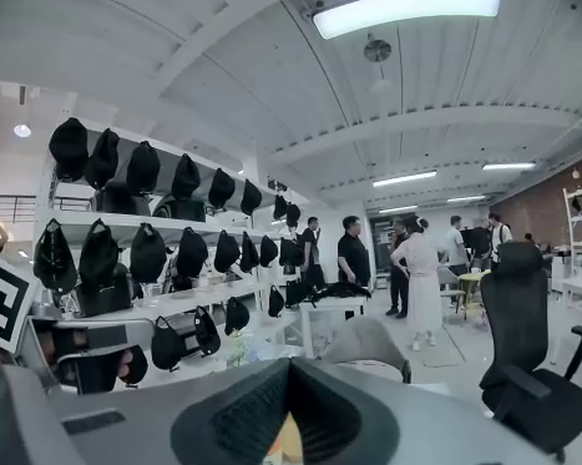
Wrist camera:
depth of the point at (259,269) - 234 cm.
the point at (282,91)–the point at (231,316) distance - 220 cm.
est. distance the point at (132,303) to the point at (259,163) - 232 cm.
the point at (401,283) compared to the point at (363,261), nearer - The point at (363,261).
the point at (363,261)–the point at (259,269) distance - 141 cm.
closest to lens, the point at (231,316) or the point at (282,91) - The point at (231,316).
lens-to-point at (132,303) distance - 78 cm.
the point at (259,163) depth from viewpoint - 263 cm.
